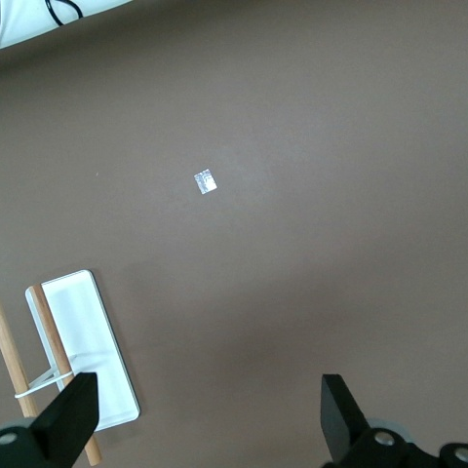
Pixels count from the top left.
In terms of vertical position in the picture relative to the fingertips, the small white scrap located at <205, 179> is further up.
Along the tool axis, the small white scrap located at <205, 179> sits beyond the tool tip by 407 millimetres.
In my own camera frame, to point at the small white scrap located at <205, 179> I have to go up.
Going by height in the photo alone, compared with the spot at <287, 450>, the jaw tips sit higher.
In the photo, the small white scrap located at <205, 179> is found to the left of the gripper.
